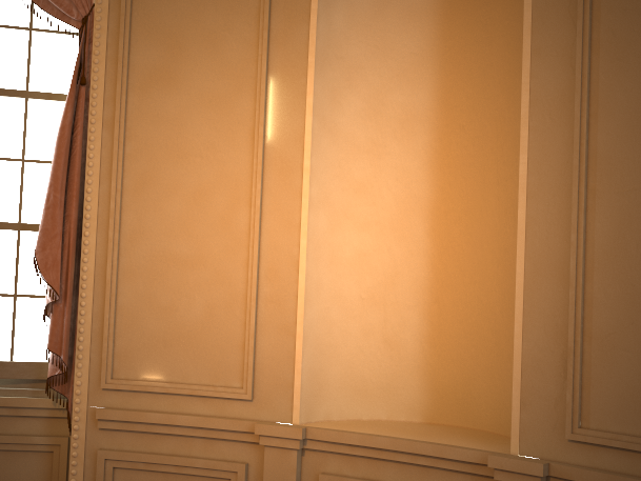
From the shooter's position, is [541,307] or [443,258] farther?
[443,258]

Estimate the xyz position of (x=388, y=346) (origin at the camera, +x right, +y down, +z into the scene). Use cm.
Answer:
(30, 46, 408)

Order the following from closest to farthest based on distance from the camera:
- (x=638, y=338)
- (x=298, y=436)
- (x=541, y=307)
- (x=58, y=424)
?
(x=638, y=338) < (x=541, y=307) < (x=298, y=436) < (x=58, y=424)

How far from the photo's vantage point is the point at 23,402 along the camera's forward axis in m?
4.29

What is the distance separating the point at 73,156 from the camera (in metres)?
4.12

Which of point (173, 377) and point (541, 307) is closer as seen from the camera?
point (541, 307)

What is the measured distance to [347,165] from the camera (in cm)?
406

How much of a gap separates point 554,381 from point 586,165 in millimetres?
755

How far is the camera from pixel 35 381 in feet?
14.2

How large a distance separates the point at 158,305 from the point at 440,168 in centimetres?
137

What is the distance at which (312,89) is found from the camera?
12.8 feet

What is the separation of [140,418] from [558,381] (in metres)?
1.79

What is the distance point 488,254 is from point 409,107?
0.75 m

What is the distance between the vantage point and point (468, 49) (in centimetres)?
407

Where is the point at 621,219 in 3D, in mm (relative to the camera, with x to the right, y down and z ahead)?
(1003, -70, 3134)

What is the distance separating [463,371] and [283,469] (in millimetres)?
867

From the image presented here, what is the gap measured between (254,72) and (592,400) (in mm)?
1935

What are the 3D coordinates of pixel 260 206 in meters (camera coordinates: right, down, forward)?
(-0.25, -0.14, 3.94)

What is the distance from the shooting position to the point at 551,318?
3289 mm

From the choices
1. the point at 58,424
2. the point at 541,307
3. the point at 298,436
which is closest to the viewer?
the point at 541,307

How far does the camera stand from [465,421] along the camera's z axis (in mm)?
3955

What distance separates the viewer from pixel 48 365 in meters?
4.18
